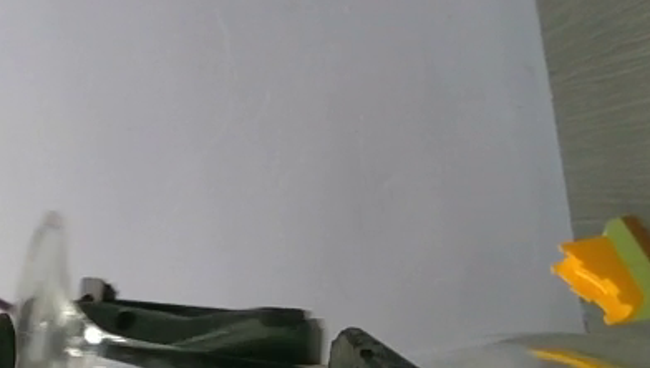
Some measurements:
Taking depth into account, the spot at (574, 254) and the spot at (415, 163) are 23.7 centimetres apart.
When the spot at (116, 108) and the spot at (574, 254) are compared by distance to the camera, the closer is the spot at (574, 254).
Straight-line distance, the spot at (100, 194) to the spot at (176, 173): 8.8 centimetres.
